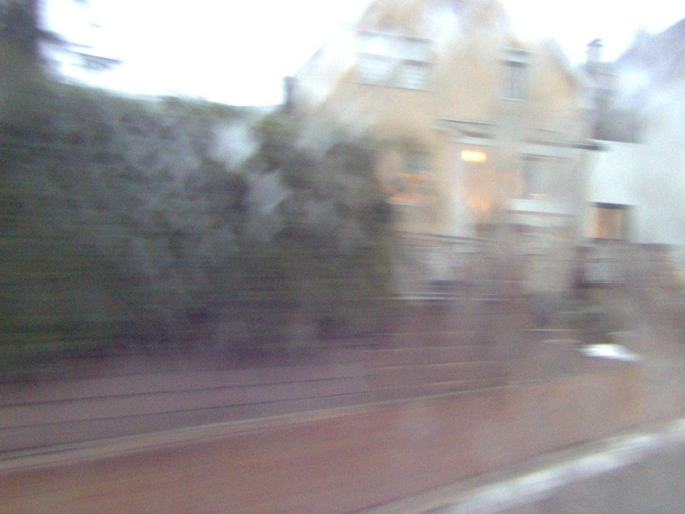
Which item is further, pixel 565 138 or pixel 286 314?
pixel 565 138

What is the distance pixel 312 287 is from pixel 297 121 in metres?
1.41

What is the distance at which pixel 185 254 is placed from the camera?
12.5 feet

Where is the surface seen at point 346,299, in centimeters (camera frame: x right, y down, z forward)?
(3, 36, 470)

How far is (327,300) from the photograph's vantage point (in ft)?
14.9

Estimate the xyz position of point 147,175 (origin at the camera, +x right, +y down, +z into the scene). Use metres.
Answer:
(-1.35, -0.54, 3.72)

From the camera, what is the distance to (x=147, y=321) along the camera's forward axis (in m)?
3.73

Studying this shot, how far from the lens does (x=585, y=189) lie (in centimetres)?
1396

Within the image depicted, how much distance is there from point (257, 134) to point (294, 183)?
0.48 m

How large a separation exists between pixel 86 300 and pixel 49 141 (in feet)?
3.23

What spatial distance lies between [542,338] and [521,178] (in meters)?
5.60

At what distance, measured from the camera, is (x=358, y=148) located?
4.84 m

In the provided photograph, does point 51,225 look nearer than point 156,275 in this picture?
Yes

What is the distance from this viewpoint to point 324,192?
14.9 feet

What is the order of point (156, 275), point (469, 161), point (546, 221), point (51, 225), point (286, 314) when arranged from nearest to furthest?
point (51, 225)
point (156, 275)
point (286, 314)
point (546, 221)
point (469, 161)

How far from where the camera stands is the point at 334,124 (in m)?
4.97

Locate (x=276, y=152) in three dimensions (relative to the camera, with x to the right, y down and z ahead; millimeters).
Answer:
(-531, -805, 4335)

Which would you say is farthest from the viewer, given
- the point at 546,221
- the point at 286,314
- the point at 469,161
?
the point at 469,161

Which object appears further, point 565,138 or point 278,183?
point 565,138

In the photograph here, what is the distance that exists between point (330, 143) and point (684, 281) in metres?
7.20

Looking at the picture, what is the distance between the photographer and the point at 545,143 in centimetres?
1226

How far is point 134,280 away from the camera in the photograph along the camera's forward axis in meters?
3.64

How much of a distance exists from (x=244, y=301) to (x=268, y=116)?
1589 millimetres
